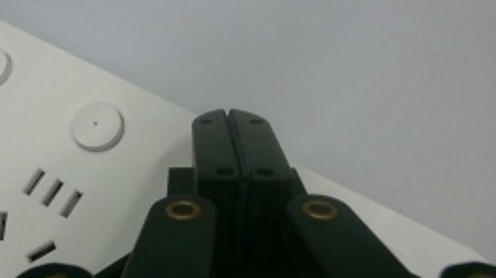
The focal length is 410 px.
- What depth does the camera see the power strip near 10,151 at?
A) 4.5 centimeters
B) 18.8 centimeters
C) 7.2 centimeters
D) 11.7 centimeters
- D) 11.7 centimeters
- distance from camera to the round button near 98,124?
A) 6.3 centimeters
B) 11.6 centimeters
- B) 11.6 centimeters
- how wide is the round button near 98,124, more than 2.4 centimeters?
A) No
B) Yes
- A) No
